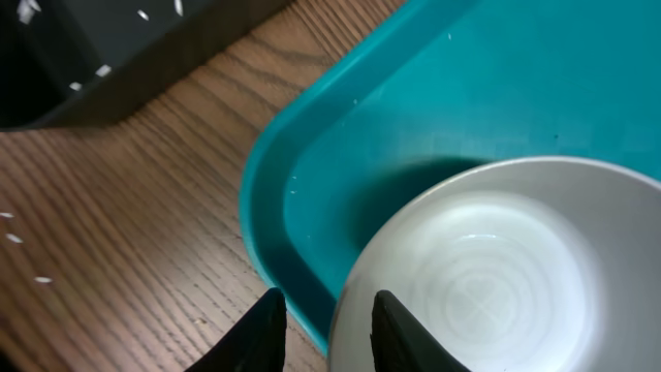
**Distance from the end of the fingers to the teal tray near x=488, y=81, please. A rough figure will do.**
about 0.11m

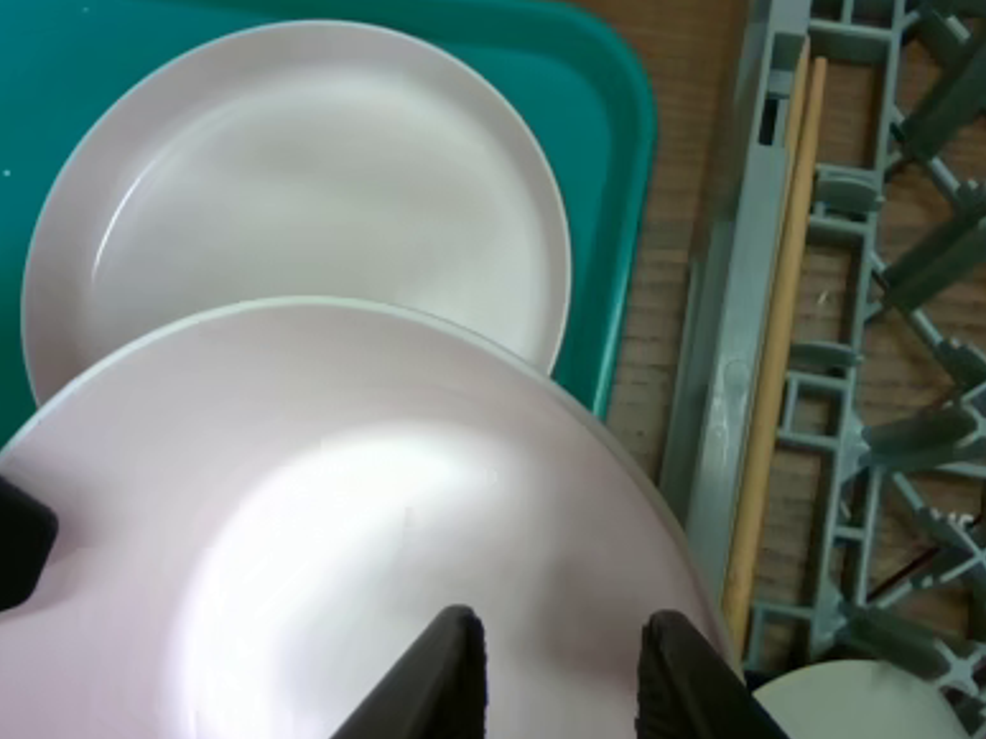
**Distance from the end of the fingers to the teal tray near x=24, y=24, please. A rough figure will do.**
about 0.35m

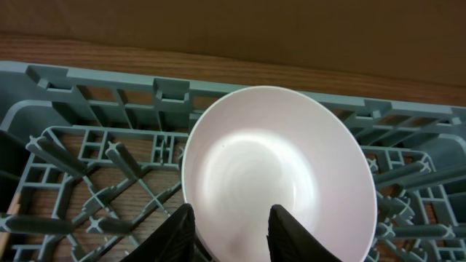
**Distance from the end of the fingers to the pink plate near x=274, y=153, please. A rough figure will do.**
about 0.10m

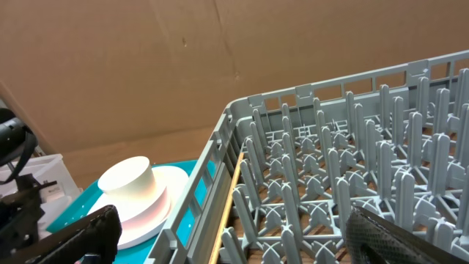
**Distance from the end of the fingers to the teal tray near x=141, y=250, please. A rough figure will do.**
about 0.30m

